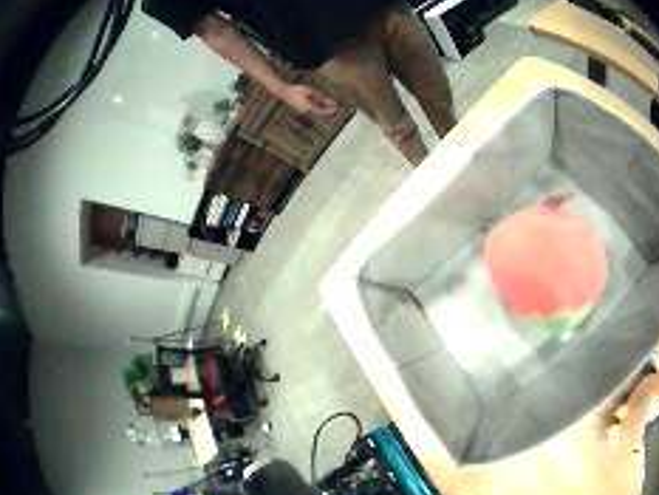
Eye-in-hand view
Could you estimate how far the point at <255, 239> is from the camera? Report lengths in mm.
2584 mm
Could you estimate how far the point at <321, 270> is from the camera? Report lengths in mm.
1669 mm
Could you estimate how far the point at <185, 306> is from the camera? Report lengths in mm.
3083 mm
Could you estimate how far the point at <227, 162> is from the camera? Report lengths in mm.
1825 mm
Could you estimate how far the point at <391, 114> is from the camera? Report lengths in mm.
734 mm
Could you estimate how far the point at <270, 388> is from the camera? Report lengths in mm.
1827 mm
